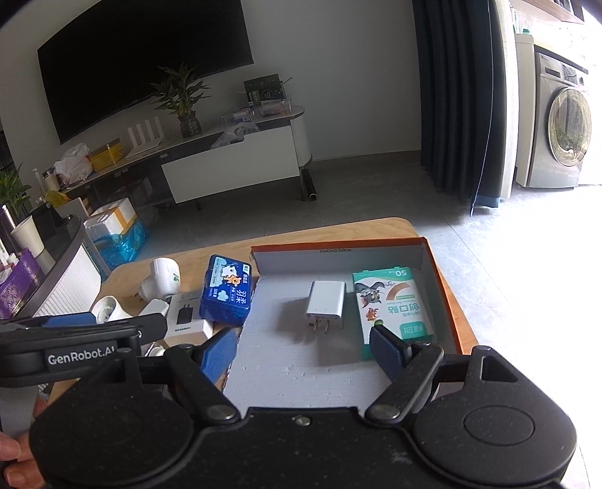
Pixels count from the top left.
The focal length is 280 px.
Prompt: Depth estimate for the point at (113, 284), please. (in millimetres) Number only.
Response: 422

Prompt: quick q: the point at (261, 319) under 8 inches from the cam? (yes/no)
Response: No

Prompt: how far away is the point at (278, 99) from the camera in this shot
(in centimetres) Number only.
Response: 118.5

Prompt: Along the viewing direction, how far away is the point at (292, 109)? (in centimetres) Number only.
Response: 113.3

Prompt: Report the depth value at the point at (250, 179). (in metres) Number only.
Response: 1.097

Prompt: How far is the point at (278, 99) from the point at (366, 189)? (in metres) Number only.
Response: 0.615

